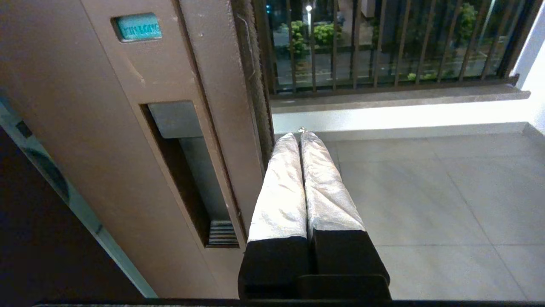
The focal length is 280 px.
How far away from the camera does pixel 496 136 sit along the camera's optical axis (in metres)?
1.63

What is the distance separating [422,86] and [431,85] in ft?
0.16

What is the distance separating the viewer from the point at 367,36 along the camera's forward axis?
162.3 cm

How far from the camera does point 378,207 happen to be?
1398 mm

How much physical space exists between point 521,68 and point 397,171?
918 millimetres

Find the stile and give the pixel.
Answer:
(128, 128)

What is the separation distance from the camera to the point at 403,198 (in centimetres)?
140.9

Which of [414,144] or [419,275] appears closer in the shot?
[419,275]

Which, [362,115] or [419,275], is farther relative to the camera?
[362,115]

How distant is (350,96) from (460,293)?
1.21 m

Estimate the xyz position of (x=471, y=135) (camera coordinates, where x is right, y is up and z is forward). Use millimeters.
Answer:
(1205, 136, 1658)

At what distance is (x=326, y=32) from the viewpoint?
163.6cm

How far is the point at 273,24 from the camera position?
1645 mm

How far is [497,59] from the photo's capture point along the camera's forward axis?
1.60 metres

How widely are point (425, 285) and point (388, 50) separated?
4.231 ft

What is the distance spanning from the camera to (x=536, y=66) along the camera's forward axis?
1.48 meters

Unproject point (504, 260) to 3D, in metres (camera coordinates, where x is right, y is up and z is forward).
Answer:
(0.939, -0.415, 1.104)

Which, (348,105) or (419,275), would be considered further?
(348,105)
